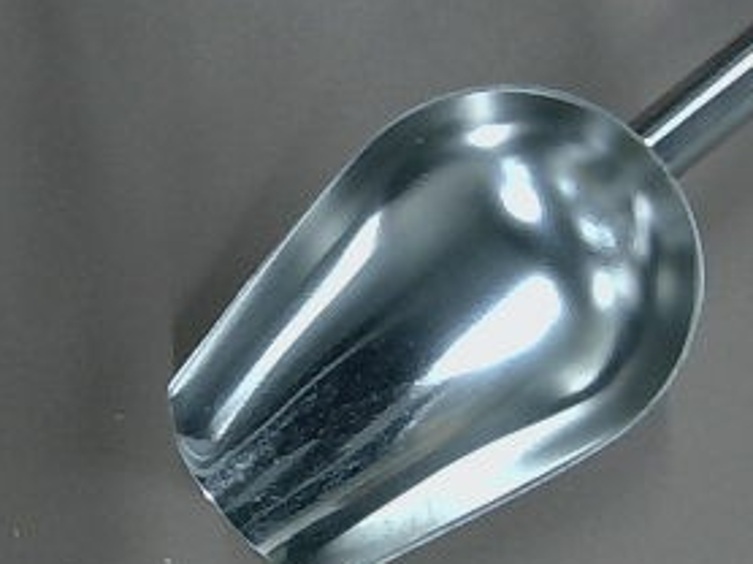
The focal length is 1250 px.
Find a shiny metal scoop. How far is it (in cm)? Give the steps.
Location: (442, 343)
Endpoints: (520, 86), (683, 359)
Size in pixels = sqrt((683 - 520)**2 + (359 - 86)**2) = 318 px
Physical size ~ 7.9 cm
Distance = focal length * physical size / size in pixels = 1250 * 7.9 / 318 = 31.1 cm
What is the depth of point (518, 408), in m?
0.33
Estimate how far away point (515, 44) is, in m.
0.36
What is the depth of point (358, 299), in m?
0.33
